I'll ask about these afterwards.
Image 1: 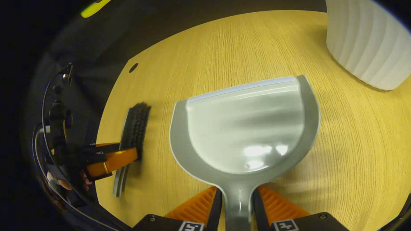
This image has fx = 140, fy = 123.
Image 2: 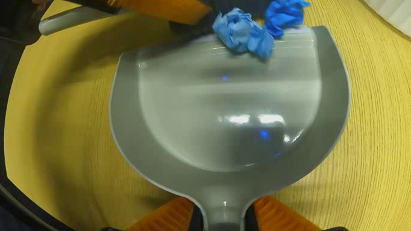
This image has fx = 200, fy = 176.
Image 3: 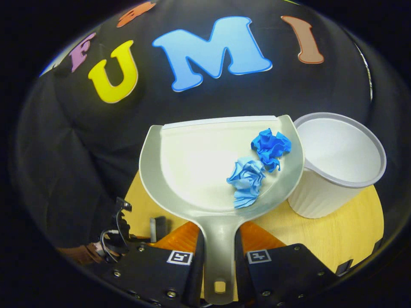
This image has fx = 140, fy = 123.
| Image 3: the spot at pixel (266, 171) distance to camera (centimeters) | 14 |
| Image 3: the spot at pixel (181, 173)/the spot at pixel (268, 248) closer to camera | spot at pixel (268, 248) |
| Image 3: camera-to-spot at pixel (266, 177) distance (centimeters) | 14 |
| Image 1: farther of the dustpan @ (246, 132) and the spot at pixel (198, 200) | dustpan @ (246, 132) |
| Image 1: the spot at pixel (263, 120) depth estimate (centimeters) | 15 |
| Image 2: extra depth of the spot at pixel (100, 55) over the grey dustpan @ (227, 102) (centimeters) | 5 |
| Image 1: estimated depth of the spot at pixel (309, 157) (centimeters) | 12 |
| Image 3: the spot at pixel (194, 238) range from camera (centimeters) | 9 |
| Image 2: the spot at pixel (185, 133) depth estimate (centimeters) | 18 |
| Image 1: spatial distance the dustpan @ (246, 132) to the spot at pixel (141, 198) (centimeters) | 24 |
